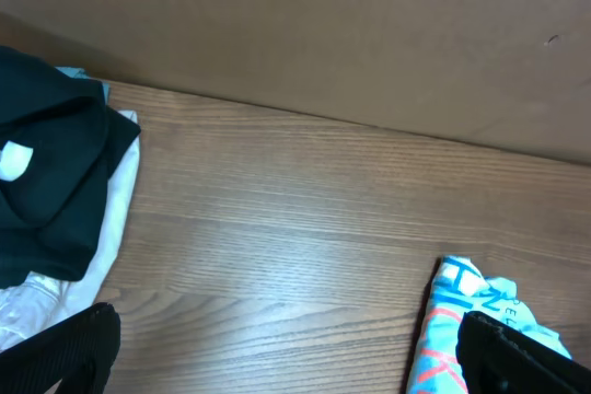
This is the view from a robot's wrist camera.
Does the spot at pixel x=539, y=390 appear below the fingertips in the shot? Yes.
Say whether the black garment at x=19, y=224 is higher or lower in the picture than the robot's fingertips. In the picture, the black garment at x=19, y=224 appears higher than the robot's fingertips.
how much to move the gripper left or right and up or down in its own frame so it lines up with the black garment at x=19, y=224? Shift 8.2 in to the left and 2.5 in down.
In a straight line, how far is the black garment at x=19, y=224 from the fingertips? About 10.6 in straight-line.
